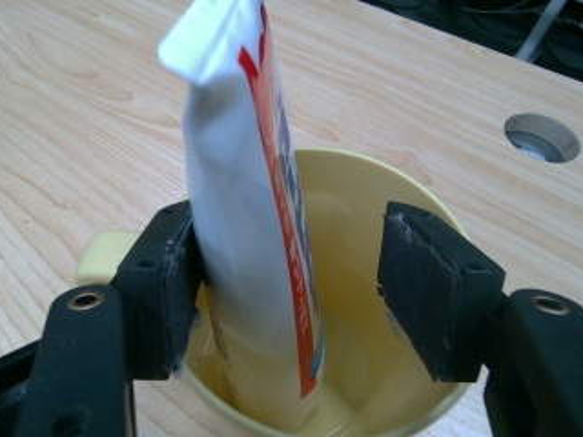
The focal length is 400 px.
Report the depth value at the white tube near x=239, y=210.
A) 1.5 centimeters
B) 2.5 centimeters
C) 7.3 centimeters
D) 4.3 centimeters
C
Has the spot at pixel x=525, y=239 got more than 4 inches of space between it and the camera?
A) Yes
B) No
A
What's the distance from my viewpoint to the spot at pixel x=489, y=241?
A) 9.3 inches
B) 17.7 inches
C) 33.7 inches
A
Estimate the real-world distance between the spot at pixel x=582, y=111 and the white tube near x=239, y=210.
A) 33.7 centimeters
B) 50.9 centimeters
A
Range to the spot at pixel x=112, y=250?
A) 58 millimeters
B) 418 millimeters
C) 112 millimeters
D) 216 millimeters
C
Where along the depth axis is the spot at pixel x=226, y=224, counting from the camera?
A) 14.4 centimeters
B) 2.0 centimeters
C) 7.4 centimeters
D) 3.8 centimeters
C
